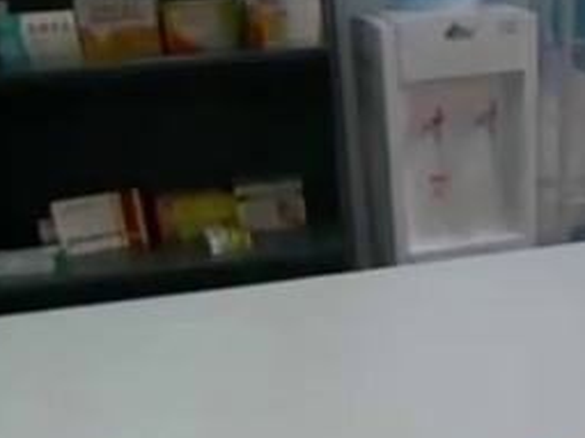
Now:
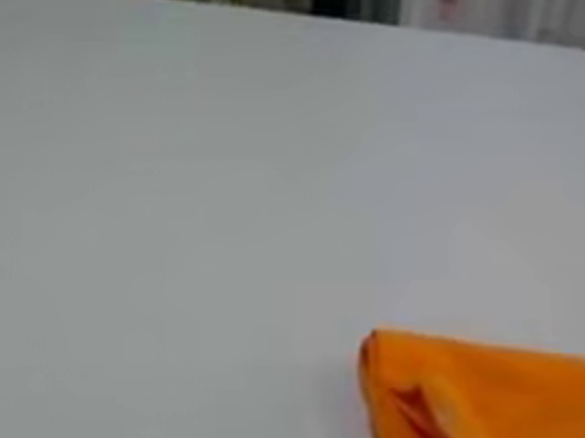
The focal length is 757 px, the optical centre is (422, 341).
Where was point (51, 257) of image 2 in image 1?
out of view
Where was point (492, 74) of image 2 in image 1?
[493, 307]
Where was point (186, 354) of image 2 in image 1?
out of view
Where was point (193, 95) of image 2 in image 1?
out of view
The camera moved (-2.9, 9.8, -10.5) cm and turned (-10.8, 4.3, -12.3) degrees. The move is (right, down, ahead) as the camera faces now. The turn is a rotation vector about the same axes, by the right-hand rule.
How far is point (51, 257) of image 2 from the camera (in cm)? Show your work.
Same point in image 1: out of view, so can't triangulate
Depth ≈ 30.5 cm
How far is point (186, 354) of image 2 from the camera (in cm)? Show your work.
Same point in image 1: out of view, so can't triangulate
Depth ≈ 27.4 cm
